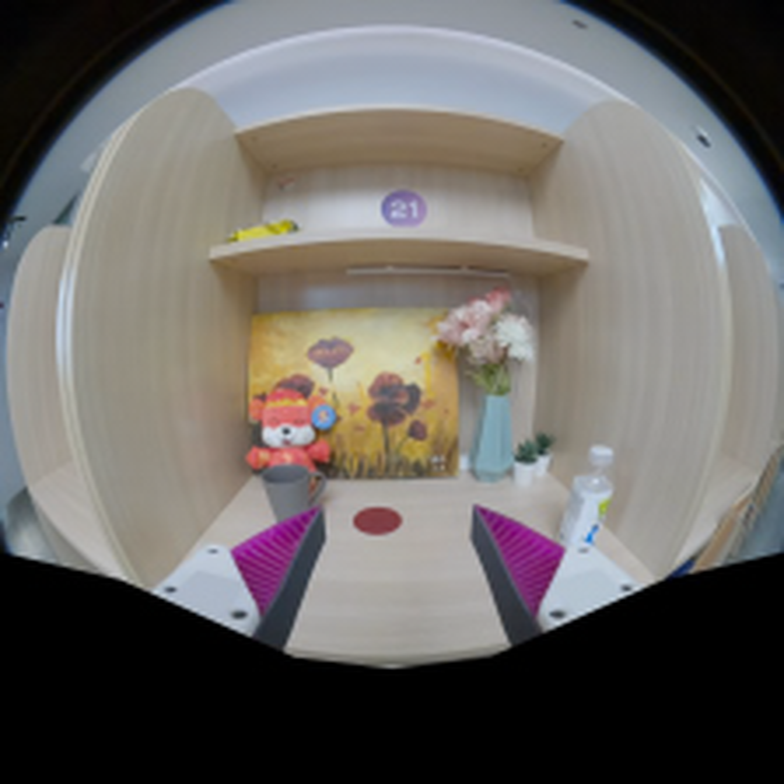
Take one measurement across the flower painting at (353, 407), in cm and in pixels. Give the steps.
Real span ≈ 39.5 cm
Endpoints: (353, 309), (353, 477)
Span in pixels = 477 − 309 = 168 px
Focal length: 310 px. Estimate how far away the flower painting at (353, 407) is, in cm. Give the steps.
Distance = focal length × real span ÷ span in pixels = 310 × 39.5 ÷ 168 = 72.9 cm
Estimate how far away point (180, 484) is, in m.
0.399
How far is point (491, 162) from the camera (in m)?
0.622
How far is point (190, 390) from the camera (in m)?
0.451
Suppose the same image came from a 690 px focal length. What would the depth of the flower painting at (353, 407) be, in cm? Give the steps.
Distance = focal length × real span ÷ span in pixels = 690 × 39.5 ÷ 168 = 162.2 cm
